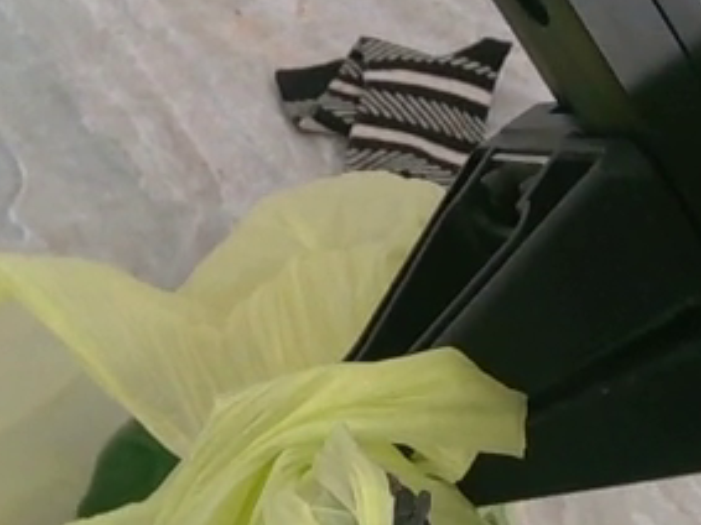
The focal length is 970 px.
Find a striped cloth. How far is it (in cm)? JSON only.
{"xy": [409, 110], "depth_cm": 55.9}
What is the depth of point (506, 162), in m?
0.156
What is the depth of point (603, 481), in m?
0.129
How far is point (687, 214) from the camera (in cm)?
12.0
